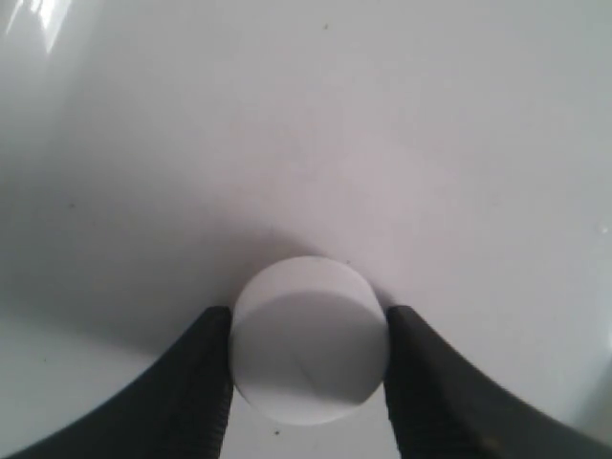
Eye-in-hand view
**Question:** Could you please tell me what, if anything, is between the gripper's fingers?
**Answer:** A smooth white object that looks like a cap is between the gripper's fingers.

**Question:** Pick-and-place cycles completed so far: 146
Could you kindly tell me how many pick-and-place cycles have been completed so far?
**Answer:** 146 cycles

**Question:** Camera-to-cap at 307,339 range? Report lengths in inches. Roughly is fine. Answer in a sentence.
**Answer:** The distance from the camera to the cap at 307,339 is 4 in.

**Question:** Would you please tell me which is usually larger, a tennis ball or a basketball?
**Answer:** A basketball is usually larger than a tennis ball.

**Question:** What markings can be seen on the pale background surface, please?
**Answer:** A few small dark specks

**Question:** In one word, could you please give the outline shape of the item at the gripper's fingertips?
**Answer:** Round

